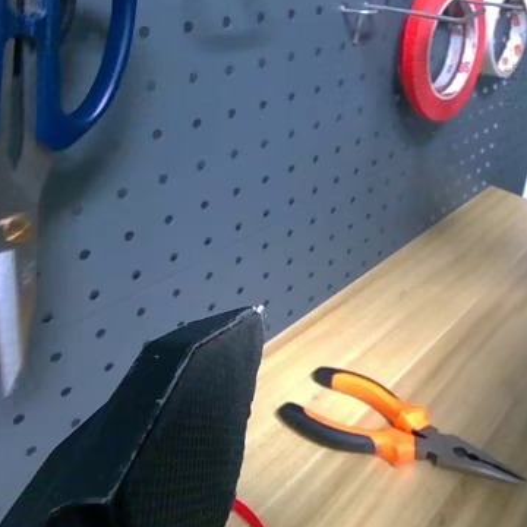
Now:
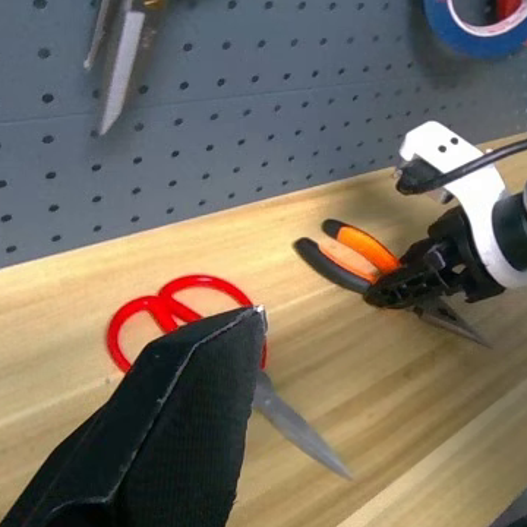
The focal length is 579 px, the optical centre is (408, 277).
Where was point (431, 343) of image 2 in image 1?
[456, 473]
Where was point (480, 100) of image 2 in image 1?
[419, 185]
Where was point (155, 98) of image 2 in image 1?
[65, 321]
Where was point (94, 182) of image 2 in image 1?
[19, 435]
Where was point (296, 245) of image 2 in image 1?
[279, 413]
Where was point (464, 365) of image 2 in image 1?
[501, 485]
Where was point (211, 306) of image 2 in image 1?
hidden
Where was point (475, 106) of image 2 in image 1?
[415, 192]
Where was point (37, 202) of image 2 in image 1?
out of view
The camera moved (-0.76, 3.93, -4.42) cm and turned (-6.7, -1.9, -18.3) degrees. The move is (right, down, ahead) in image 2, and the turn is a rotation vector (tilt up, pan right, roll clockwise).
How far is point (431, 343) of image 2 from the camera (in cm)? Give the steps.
Same point in image 1: (456, 473)
Lens distortion: small
With the camera's turn undone = (456, 473) rotated by (6.7, 1.9, 18.3) degrees = (422, 409)
Shift in y = 409 − 343 = 66 px
Pixels from centre = 409 − 277 = 132 px
Depth = (focal length × move down − pixels from centre × move ahead) / shift = (579 × 3.93 − 132 × (-4.42)) / 66 = (2275.47 − (-583.44)) / 66 = 2858.91 / 66 = 43.3 cm
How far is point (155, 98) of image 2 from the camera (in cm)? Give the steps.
Same point in image 1: (65, 321)
Lens distortion: small
With the camera's turn undone = (65, 321) rotated by (6.7, 1.9, 18.3) degrees = (101, 148)
Shift in x = 101 − 155 = -54 px
Pixels from centre = 101 − 408 = -307 px
Depth = (focal length × move right − pixels from centre × move ahead) / shift = (579 × (-0.76) − (-307) × (-4.42)) / (-54) = (-440.04 − 1356.94) / (-54) = -1796.98 / (-54) = 33.3 cm
